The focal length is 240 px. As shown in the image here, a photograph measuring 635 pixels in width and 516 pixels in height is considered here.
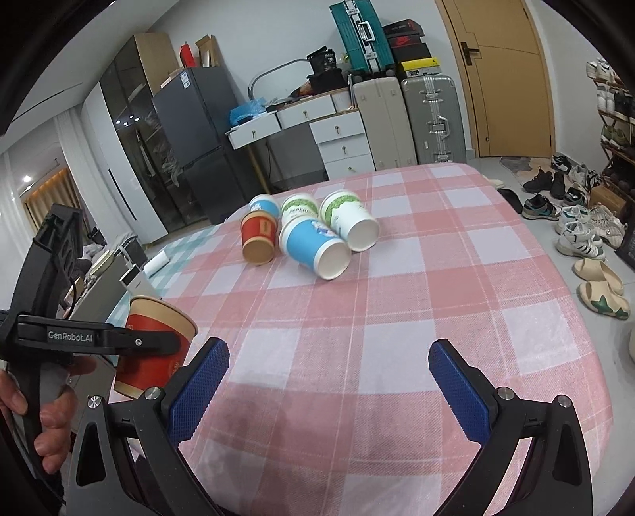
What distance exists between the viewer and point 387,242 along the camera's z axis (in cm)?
37.2

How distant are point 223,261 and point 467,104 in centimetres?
219.7

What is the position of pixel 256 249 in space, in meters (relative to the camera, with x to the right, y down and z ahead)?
(-0.125, -0.043, 0.413)

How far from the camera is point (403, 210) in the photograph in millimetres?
434

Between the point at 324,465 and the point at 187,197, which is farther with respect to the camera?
the point at 187,197

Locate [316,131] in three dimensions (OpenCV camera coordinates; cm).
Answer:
(-8.8, -110.1, 166.0)

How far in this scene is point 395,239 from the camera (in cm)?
37.0

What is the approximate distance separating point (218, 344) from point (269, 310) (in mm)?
238

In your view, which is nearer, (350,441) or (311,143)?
(350,441)

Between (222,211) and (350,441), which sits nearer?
(350,441)

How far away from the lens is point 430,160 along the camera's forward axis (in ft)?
4.972

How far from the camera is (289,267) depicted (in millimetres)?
402

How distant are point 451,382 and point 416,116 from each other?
1789 mm

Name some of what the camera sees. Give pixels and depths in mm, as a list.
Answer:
- table [397, 310]: 268 mm
- fridge [199, 139]: 1777 mm

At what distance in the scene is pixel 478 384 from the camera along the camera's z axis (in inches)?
2.70

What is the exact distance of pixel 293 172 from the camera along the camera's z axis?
2.359 meters

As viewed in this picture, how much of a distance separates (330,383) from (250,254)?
27.8 centimetres

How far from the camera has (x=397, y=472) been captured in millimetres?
139
